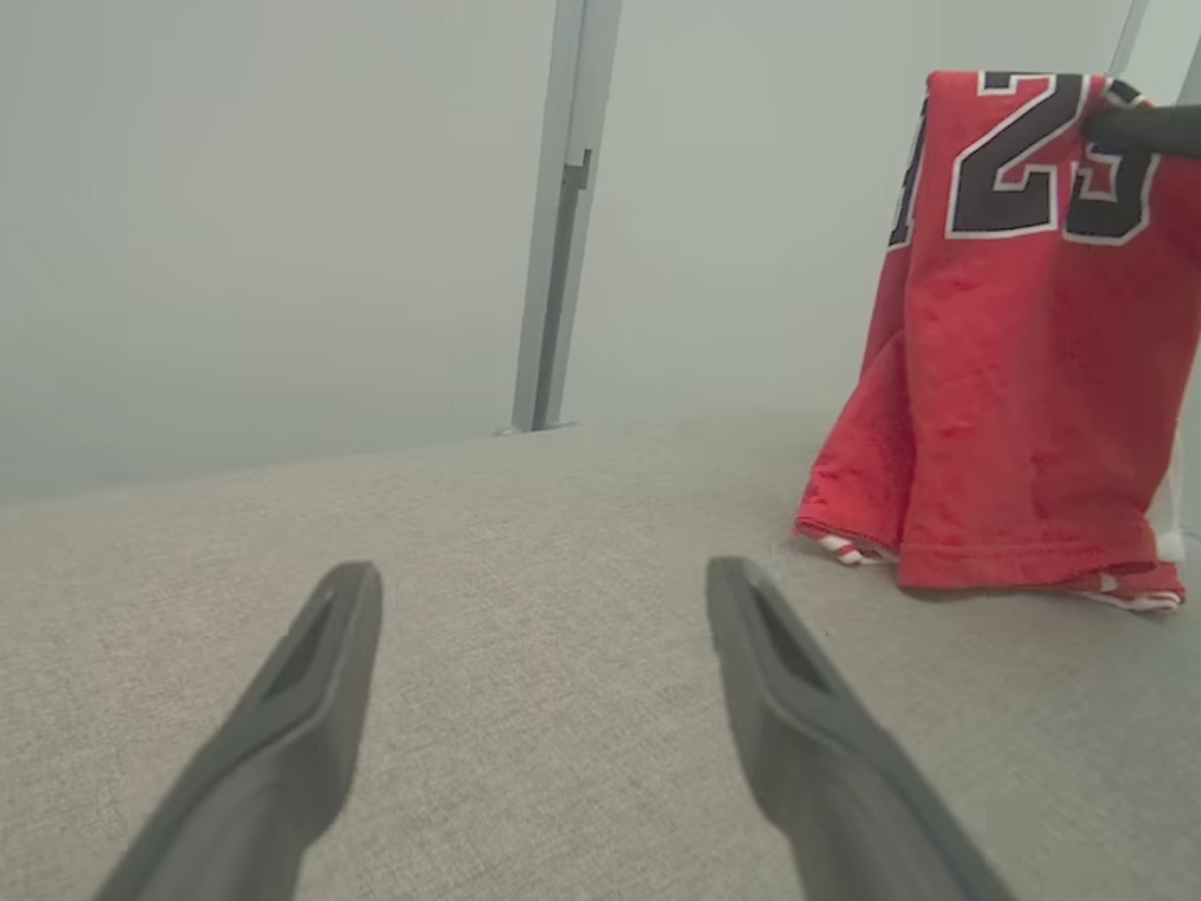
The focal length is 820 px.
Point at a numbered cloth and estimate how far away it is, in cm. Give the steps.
Location: (993, 460)
Edge pixels: (983, 587), (1090, 76)
Apparent span = √((1090 - 983)² + (587 - 76)²) = 522 px
Actual span ≈ 20.2 cm
Depth = focal length · actual span / apparent span = 820 · 20.2 / 522 = 31.7 cm
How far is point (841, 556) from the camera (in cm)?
34.6
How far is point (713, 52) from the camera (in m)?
0.769
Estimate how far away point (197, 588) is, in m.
0.270
